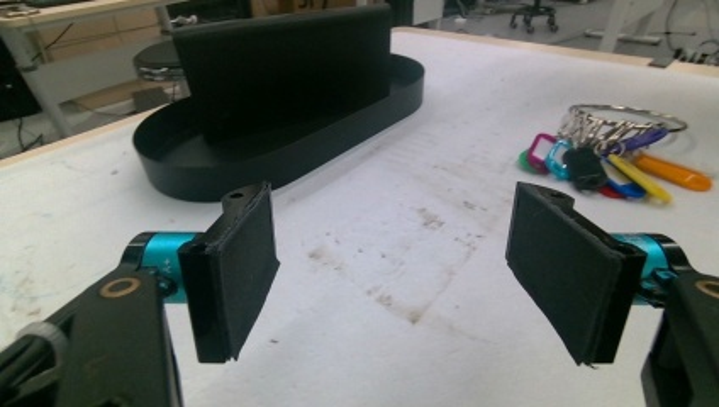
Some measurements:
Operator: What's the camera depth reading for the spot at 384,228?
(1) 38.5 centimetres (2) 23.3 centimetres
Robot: 2
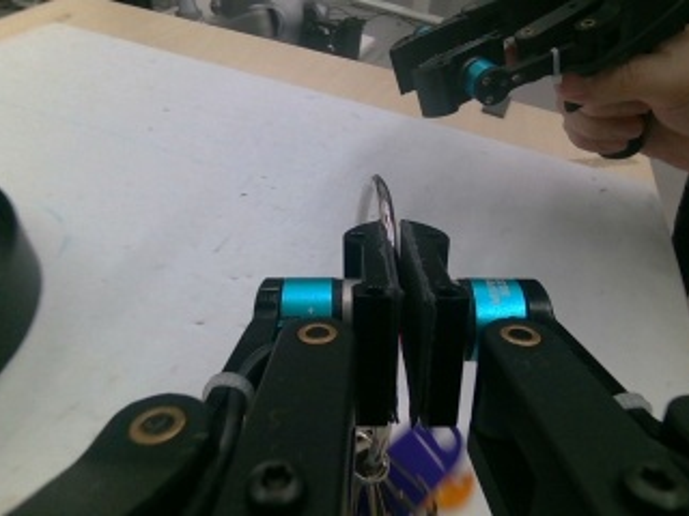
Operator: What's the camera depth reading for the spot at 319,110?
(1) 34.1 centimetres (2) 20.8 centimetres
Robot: 1
